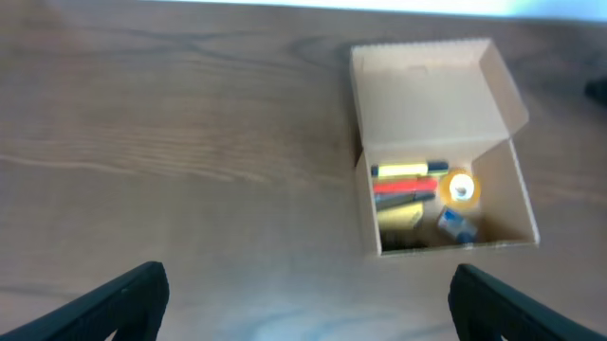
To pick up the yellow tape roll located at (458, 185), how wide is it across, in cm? Approximately 6.0 cm.
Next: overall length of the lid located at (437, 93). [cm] Approximately 20.5 cm.
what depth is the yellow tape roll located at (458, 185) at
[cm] Approximately 46.5 cm.
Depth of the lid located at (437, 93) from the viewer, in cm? Approximately 43.1 cm.
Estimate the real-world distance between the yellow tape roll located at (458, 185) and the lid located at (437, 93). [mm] Approximately 143 mm.
